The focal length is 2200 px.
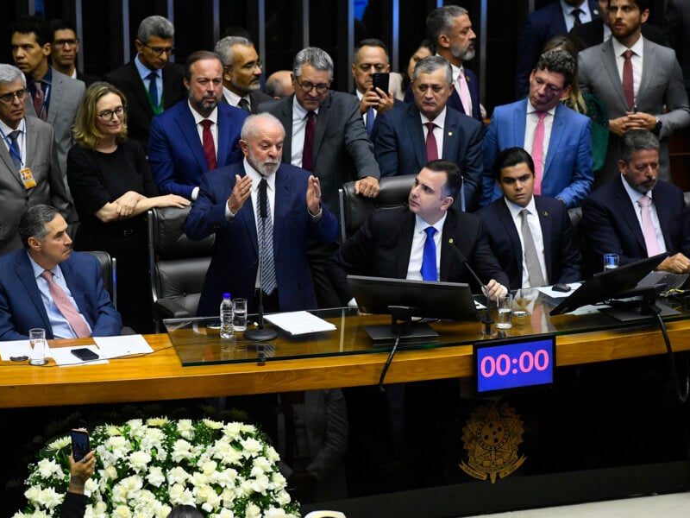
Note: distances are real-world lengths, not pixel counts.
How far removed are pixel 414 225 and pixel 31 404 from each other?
9.52 feet

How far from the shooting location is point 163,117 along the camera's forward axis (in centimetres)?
1117

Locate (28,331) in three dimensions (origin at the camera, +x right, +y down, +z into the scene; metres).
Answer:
(-1.26, 0.29, 8.79)

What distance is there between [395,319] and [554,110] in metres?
3.99

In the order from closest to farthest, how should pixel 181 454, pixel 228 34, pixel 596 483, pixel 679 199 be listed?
pixel 181 454, pixel 596 483, pixel 679 199, pixel 228 34

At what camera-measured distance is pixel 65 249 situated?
29.4 ft

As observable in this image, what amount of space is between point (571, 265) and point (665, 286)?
1.45 m

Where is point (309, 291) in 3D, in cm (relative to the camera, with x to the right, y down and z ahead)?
(-16, 15, 989)

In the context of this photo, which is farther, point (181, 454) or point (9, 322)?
point (9, 322)

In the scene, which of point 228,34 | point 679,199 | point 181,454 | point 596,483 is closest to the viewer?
point 181,454

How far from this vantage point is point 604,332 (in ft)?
27.2

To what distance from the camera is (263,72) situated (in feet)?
51.6

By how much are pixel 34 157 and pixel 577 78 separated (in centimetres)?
306

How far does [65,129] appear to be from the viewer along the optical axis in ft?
39.3

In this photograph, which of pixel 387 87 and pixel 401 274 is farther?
pixel 387 87

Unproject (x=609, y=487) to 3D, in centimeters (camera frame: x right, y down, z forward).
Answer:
(105, 91, 874)

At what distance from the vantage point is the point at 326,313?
869cm

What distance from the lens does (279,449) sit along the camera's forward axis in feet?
25.7

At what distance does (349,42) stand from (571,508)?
792cm

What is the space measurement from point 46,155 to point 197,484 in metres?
4.38

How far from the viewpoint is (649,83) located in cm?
1271

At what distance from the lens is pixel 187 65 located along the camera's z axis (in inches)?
444

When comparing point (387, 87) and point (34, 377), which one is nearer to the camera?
point (34, 377)
